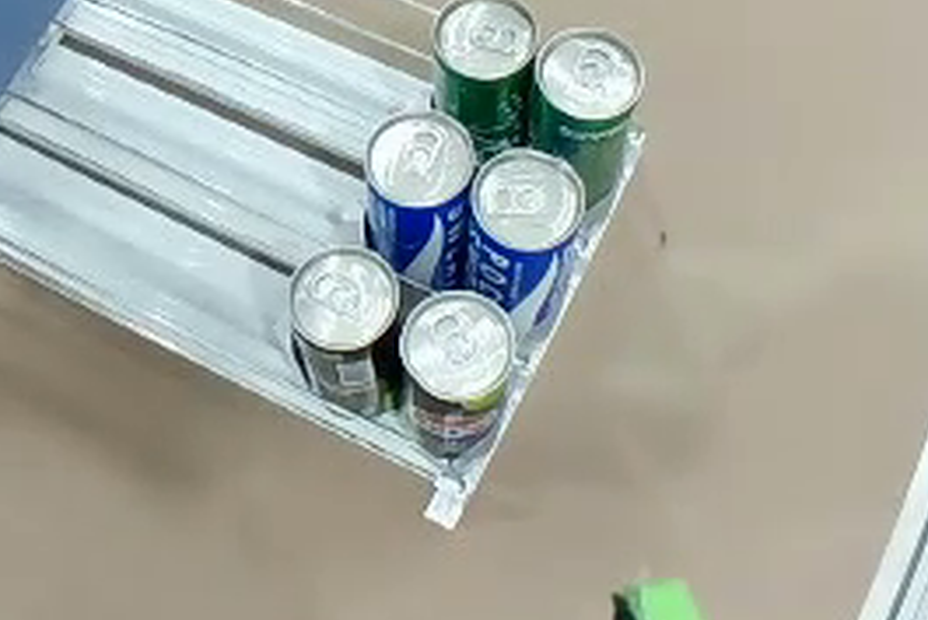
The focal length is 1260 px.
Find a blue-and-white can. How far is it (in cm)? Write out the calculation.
Position in the image: (425, 152)
Endpoints: (369, 201), (467, 201)
Apparent size = 467 - 369 = 98 px
Physical size ≈ 4.5 cm
Depth = focal length × physical size / apparent size = 1260 × 4.5 / 98 = 57.9 cm
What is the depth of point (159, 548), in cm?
65.6
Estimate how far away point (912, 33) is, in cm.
74.0
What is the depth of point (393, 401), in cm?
63.7
